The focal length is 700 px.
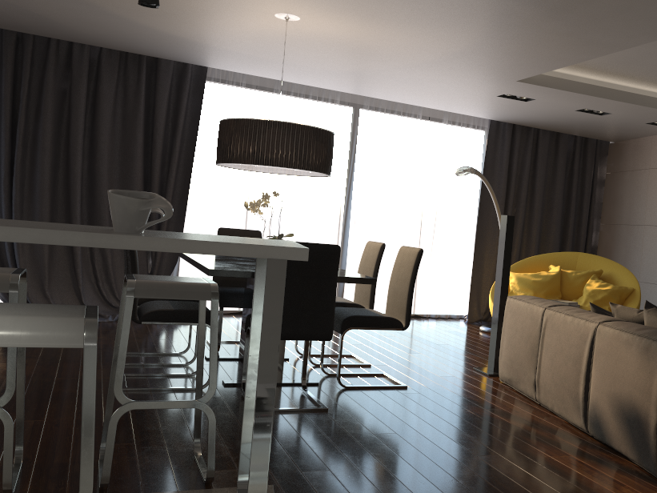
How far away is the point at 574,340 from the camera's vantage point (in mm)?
4046

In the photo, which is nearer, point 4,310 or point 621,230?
point 4,310

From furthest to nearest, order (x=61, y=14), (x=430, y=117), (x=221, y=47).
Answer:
(x=430, y=117), (x=221, y=47), (x=61, y=14)

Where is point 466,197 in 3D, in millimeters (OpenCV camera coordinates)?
(1753, -627, 8837)

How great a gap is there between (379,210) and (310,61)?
254 cm

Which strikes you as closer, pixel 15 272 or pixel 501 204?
pixel 15 272

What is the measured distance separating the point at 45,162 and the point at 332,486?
490 cm

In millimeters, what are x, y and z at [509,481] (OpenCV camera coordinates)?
(810, 1056, 3110)

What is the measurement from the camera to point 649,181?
8223 mm

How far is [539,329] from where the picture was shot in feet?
14.9

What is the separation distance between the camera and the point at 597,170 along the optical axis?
360 inches

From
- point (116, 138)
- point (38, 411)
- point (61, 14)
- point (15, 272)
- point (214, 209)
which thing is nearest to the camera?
point (15, 272)

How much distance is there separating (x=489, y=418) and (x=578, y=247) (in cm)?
566

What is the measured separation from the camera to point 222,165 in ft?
16.5

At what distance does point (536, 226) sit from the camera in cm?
883

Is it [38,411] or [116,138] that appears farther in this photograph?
[116,138]

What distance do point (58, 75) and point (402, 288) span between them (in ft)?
13.1

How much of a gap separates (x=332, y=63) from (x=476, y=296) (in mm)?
3663

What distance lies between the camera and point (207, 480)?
2.88m

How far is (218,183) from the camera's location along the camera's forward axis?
7.63m

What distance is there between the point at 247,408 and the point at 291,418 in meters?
1.12

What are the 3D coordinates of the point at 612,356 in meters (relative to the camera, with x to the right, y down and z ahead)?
(1.51, 0.59, 3.62)

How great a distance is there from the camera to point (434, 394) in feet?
15.4
